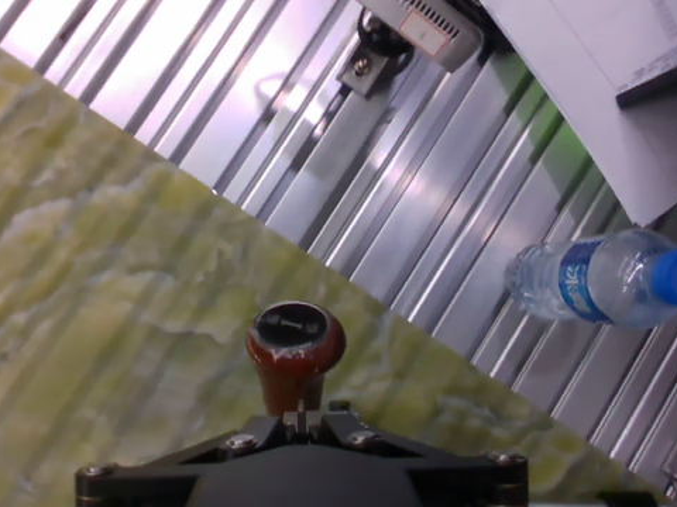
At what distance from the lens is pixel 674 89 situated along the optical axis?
436 millimetres

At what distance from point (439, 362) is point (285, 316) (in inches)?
10.28

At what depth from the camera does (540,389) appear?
52.4 centimetres

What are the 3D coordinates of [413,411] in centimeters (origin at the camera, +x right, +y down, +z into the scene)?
(5.9, 12.5, 50.7)

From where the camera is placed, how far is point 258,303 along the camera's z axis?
1.613 ft

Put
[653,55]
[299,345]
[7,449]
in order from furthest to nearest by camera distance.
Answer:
[653,55], [7,449], [299,345]

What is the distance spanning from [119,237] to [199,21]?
0.179 m

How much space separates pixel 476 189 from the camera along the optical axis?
0.523 meters

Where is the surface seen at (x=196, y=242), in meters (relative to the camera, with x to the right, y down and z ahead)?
(-0.109, -0.008, 0.486)

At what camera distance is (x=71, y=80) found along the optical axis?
477 mm

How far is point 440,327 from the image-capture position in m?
0.514

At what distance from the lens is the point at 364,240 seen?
1.664 ft

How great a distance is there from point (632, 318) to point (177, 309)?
1.025 ft

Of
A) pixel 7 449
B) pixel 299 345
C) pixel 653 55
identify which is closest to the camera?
pixel 299 345

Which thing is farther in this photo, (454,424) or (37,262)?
(454,424)

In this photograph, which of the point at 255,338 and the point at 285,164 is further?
the point at 285,164

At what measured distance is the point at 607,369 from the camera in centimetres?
53.4

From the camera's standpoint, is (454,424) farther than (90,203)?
Yes

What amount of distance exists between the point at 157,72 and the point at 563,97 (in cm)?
30.8

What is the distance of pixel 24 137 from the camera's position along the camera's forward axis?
0.470 meters

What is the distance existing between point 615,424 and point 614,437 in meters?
0.010

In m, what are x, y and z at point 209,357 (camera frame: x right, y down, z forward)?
(-0.099, 0.079, 0.484)

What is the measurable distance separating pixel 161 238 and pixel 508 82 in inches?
12.12
